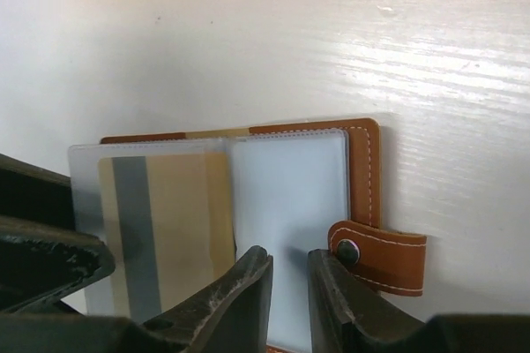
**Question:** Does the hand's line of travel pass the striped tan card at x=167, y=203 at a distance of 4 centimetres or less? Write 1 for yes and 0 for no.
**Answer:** 0

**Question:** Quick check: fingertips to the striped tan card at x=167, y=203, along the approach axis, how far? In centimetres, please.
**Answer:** 2.5 centimetres.

